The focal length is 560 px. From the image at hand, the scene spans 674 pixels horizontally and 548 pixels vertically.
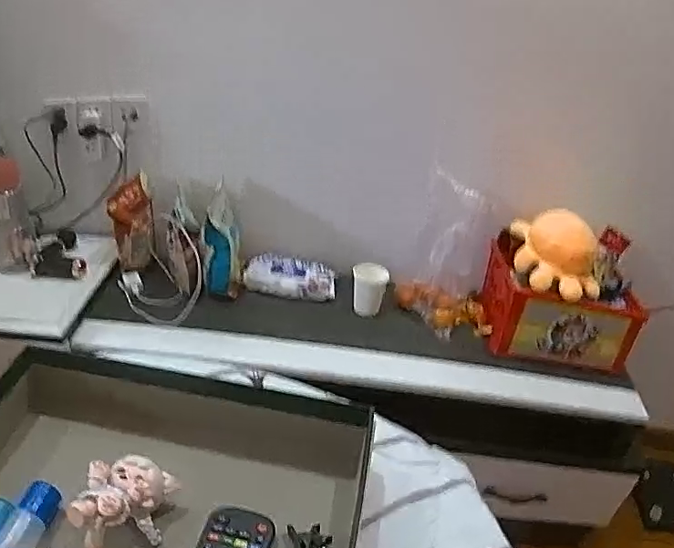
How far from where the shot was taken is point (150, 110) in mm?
1142

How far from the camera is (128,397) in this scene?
1.324 feet

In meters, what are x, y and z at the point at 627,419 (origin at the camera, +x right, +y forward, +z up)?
(0.608, 1.021, -0.258)

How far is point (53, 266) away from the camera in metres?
1.099

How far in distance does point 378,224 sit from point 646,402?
94.9cm

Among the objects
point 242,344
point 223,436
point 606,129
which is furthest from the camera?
point 606,129

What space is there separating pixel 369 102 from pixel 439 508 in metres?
0.907

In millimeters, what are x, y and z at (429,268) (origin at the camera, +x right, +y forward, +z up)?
(199, 1210, 16)

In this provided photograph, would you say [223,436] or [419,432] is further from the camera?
[419,432]

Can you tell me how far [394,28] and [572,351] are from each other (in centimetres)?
73.3

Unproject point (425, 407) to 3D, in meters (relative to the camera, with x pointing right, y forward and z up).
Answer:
(0.169, 1.024, -0.241)

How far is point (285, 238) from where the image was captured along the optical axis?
1.269 m

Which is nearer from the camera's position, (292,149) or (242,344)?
(242,344)

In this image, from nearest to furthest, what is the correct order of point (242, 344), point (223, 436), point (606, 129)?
point (223, 436)
point (242, 344)
point (606, 129)

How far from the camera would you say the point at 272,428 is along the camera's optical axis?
39.9 cm

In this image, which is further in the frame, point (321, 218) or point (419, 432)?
point (321, 218)

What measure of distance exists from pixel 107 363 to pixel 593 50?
112.0 centimetres

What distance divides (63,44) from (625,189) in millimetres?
1269

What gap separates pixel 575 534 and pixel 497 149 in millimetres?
923

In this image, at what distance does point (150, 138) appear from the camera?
1.171m

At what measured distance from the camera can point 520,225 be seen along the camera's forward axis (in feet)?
3.801

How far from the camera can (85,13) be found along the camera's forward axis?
1.035 metres

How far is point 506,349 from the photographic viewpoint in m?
1.120
